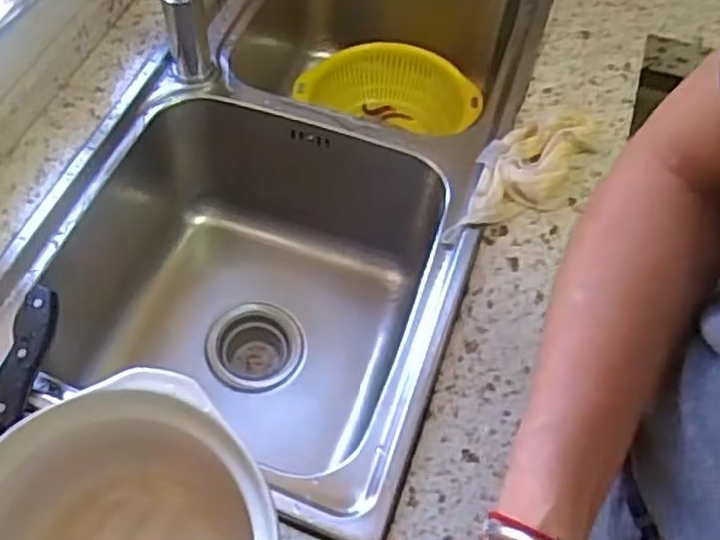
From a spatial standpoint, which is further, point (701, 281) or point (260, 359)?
point (260, 359)

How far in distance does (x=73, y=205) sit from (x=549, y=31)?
1.847 feet

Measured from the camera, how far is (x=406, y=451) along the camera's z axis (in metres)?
0.575

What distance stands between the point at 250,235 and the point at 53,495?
455 millimetres

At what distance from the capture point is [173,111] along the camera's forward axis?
77.8 cm

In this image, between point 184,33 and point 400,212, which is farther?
point 400,212

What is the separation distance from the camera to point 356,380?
0.867 metres

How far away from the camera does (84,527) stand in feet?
1.643

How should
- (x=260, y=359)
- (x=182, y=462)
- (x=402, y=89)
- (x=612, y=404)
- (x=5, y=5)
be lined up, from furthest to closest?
(x=402, y=89) > (x=260, y=359) > (x=5, y=5) > (x=182, y=462) > (x=612, y=404)

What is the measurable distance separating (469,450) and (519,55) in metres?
0.473

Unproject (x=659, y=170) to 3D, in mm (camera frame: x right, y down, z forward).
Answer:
(150, -51, 391)

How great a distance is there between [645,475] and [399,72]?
2.399 feet

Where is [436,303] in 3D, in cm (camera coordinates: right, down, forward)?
(6.6, 2.9, 66.1)

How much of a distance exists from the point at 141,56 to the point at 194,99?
89mm

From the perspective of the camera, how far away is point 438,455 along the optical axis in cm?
57.8

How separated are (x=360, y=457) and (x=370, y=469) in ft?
0.060

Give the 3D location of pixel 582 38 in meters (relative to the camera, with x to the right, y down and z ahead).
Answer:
(0.249, -0.263, 0.853)

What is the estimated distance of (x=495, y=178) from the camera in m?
0.709

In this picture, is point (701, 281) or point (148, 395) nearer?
point (701, 281)

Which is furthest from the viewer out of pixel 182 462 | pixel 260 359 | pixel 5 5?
pixel 260 359

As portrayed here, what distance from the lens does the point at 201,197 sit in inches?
35.21

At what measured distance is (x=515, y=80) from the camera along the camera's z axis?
2.694 ft

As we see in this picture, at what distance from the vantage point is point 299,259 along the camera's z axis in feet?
2.900
